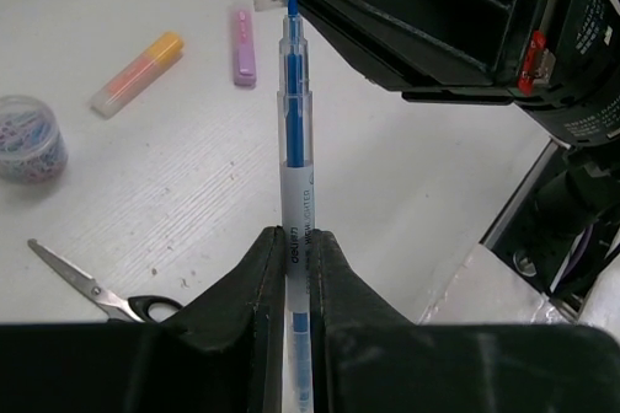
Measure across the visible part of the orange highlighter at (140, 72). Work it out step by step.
Real size ≈ 11.8 cm
Edge pixels: (97, 111), (181, 37)
Apparent size = √((181 − 97)² + (111 − 37)²) = 112 px
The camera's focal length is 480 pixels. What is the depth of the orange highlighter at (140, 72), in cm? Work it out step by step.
Distance from the camera = focal length × real size ÷ apparent size = 480 × 11.8 ÷ 112 = 50.6 cm
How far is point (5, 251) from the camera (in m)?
0.39
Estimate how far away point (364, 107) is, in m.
0.55
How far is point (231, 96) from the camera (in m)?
0.51
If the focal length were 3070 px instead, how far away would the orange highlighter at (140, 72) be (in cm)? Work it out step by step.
Distance from the camera = focal length × real size ÷ apparent size = 3070 × 11.8 ÷ 112 = 323.4 cm
